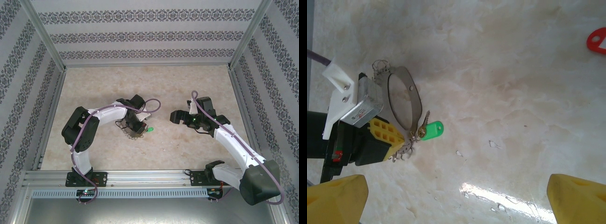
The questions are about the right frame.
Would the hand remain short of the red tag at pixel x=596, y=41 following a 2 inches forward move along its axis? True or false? true
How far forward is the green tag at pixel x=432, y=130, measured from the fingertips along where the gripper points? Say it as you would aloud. seven inches
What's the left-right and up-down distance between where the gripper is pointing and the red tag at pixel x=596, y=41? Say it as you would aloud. five inches to the right, two inches up
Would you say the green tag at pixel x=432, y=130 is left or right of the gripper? left
